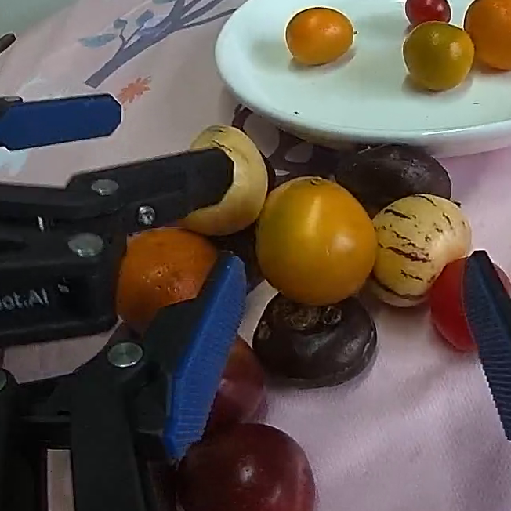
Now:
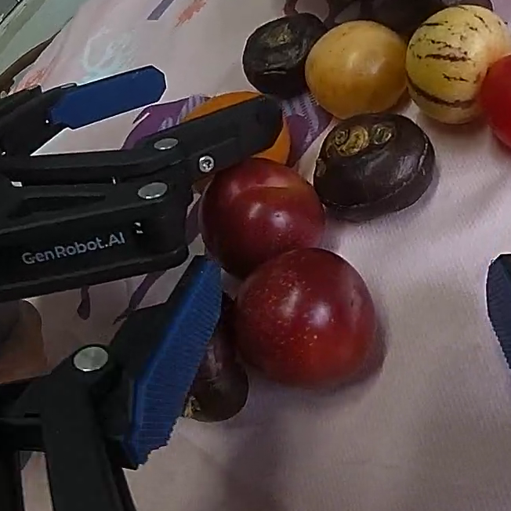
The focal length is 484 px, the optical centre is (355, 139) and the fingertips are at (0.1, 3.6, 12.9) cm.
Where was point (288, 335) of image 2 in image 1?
[231, 500]
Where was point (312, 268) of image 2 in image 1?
[259, 444]
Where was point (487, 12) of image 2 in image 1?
[452, 208]
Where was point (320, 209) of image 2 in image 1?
[259, 374]
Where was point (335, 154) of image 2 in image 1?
[282, 322]
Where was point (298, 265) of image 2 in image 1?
[246, 439]
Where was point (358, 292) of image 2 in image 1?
[302, 469]
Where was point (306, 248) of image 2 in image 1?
[252, 422]
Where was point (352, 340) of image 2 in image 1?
[293, 510]
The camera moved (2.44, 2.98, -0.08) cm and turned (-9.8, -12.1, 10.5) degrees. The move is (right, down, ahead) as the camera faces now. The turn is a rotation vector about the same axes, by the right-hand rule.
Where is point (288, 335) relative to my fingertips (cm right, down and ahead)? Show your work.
Same point in image 1: (231, 500)
Lens distortion: noticeable, but triangulation still works here
Without the rotation = (231, 500) rotated by (9.8, 12.1, -10.5) degrees = (395, 386)
Parallax in x = 395 − 288 = 107 px
Pixels from centre = 395 − 355 = 40 px
Depth = (focal length × move right − pixels from centre × move ahead) ÷ parallax = (484 × 2.44 − 40 × (-0.08)) ÷ 107 = (1180.96 − (-3.2)) ÷ 107 = 1184.16 ÷ 107 = 11.1 cm
Right of the camera ≈ -1.6 cm
Down from the camera ≈ 4.7 cm
From the fingertips = (right, down, depth) − fingertips = (-1.6, 4.7, 11.1) − (0.1, 3.6, 12.9) = (-1.7, 1.1, -1.8) cm
Would closing now pinch that exact spot? yes
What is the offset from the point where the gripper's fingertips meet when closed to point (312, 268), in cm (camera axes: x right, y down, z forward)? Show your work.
Same point in image 1: (259, 444)
Lens distortion: noticeable, but triangulation still works here
Without the rotation = (259, 444) rotated by (9.8, 12.1, -10.5) degrees = (410, 339)
Parallax in x = 410 − 312 = 98 px
Pixels from centre = 410 − 355 = 55 px
Depth = (focal length × move right − pixels from centre × move ahead) ÷ parallax = (484 × 2.44 − 55 × (-0.08)) ÷ 98 = (1180.96 − (-4.4)) ÷ 98 = 1185.36 ÷ 98 = 12.1 cm
Right of the camera = (x − centre x) × depth ÷ focal length = (312 − 355) × 12.1 ÷ 484 = -1.1 cm
Down from the camera = (y − centre y) × depth ÷ focal length = (268 − 139) × 12.1 ÷ 484 = 3.2 cm
From the fingertips = (right, down, depth) − fingertips = (-1.1, 3.2, 12.1) − (0.1, 3.6, 12.9) = (-1.2, -0.4, -0.8) cm
Would closing now pinch that exact spot? yes
